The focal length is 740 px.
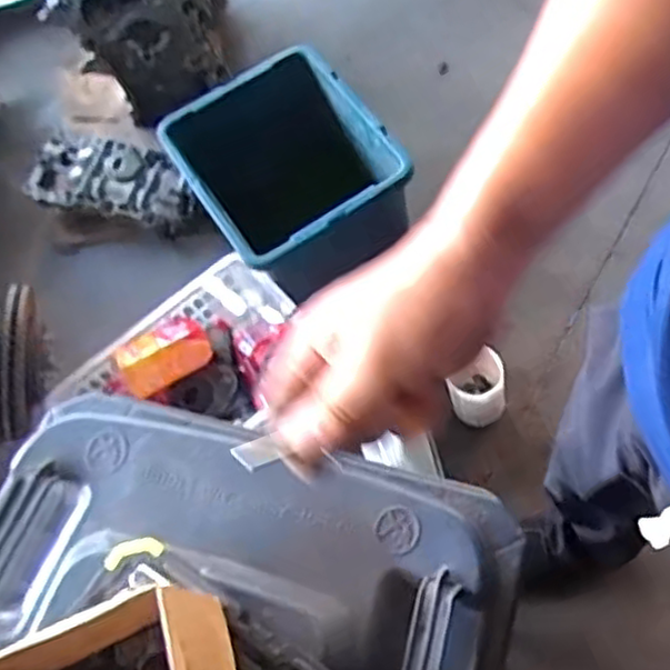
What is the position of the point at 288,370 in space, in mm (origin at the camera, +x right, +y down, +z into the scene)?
(-21, 17, 388)

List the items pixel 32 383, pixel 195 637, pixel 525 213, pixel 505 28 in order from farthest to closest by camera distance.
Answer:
pixel 505 28 > pixel 32 383 > pixel 195 637 > pixel 525 213

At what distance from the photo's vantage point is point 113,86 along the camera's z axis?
177.3 centimetres

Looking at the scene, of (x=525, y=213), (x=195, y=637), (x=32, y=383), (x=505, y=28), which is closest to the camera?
(x=525, y=213)

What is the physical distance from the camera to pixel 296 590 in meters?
0.604

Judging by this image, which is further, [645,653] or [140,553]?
[645,653]

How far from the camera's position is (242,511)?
0.651 metres

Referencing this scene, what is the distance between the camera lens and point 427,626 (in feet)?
1.888

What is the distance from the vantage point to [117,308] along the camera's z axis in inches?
74.44

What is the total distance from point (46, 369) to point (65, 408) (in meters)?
0.762

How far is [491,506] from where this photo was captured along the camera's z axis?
634 mm

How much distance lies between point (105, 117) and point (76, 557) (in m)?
1.488

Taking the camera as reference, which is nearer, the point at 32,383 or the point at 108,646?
the point at 108,646

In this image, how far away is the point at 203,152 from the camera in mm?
1515

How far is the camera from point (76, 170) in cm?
176.5

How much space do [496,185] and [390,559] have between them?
0.361 meters

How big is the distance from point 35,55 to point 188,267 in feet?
2.502

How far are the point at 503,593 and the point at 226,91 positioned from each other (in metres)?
1.187

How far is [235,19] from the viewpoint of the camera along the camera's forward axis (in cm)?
209.8

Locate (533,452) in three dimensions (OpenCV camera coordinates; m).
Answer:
(0.382, 0.221, 1.372)

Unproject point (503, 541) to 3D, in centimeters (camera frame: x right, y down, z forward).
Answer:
(14.4, 17.2, 61.5)

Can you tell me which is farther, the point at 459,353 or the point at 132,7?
the point at 132,7

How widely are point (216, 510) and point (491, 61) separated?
1.529 metres
